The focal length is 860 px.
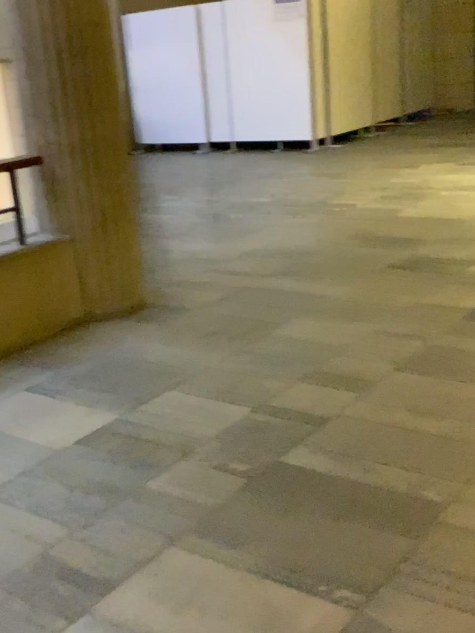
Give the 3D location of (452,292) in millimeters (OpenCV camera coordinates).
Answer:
(1144, -128, 4655)

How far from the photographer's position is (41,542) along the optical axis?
2577 mm

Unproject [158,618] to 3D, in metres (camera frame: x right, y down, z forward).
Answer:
(-0.20, 0.77, 2.21)

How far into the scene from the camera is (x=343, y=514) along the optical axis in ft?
8.63

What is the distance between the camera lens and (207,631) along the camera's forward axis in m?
2.15

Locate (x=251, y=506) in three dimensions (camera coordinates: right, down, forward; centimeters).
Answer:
(4, 59, 272)

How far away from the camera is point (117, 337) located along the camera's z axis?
172 inches

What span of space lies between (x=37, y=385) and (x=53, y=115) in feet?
4.76

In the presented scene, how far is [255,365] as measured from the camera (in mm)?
3878

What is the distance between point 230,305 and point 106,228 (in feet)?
2.63

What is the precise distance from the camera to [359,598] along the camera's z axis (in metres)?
2.24

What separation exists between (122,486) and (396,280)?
8.28ft

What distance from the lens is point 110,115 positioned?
4525 mm

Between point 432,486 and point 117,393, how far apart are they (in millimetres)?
1474

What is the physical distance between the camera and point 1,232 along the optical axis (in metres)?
4.52

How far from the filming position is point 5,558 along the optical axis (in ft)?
8.22
